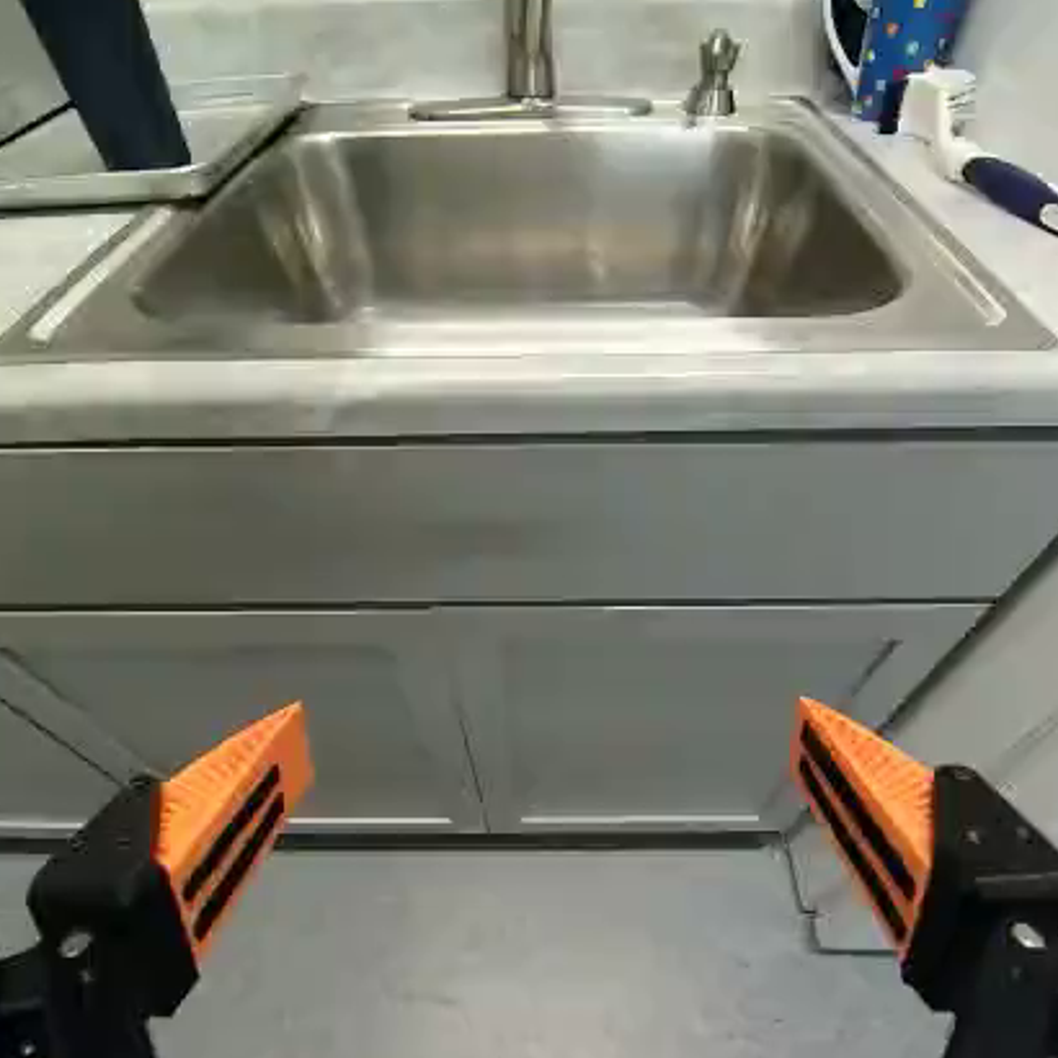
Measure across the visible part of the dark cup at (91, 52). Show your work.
True size ≈ 6.8 cm
Edge pixels: (56, 64), (149, 34)
Apparent size = √((149 - 56)² + (64 - 34)²) = 98 px
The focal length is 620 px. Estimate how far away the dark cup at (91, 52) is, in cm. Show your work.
Depth = focal length × true size / apparent size = 620 × 6.8 / 98 = 43.0 cm
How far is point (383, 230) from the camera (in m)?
0.649
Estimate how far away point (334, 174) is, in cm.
61.1
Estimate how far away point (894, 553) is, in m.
0.403
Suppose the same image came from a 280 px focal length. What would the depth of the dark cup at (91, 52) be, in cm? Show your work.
Depth = focal length × true size / apparent size = 280 × 6.8 / 98 = 19.4 cm
